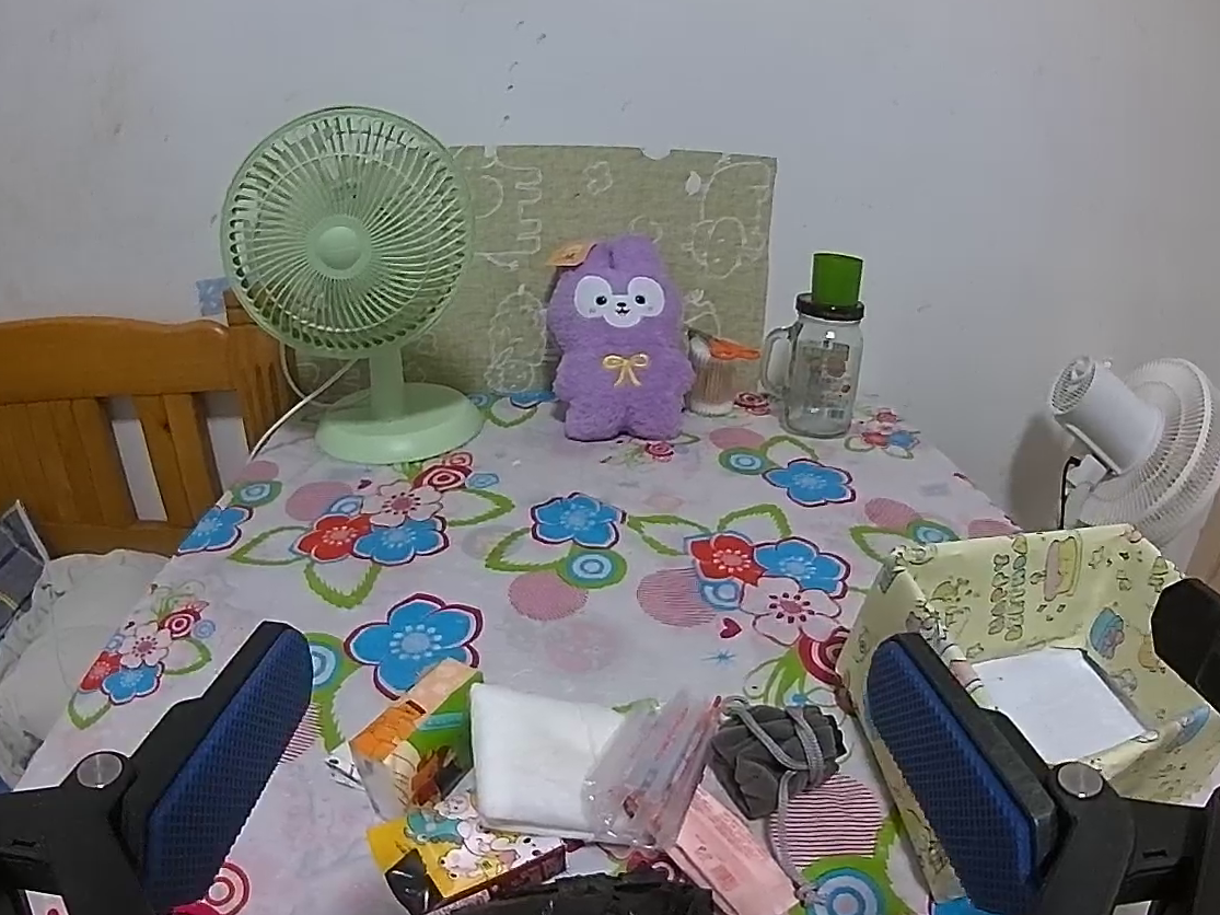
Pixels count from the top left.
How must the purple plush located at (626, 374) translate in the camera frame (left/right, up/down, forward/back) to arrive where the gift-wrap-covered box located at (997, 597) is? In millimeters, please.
Right by 192 mm, down by 149 mm, back by 329 mm

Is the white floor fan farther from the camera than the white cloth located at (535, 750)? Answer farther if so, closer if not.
Farther

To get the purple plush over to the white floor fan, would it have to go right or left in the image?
Right

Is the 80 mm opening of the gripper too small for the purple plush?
Yes

